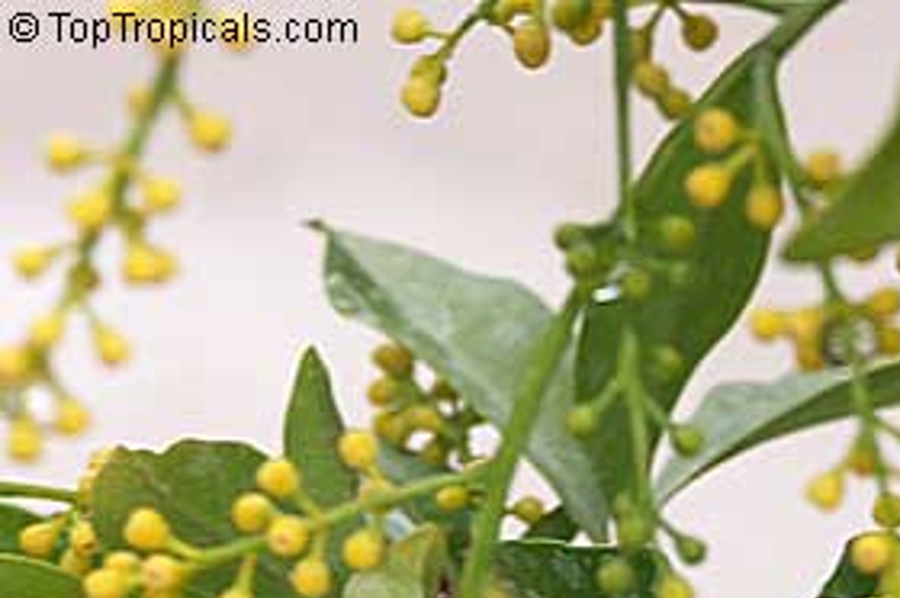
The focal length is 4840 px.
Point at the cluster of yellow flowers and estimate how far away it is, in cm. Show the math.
Pixel: (255, 538)
Endpoints: (30, 554), (467, 493)
Size in the image = √((467 − 30)² + (554 − 493)²) = 441 px
Physical size ≈ 5.4 cm
Distance from the camera = focal length × physical size ÷ size in the image = 4840 × 5.4 ÷ 441 = 59.3 cm
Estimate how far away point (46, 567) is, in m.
0.694
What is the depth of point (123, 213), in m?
0.548
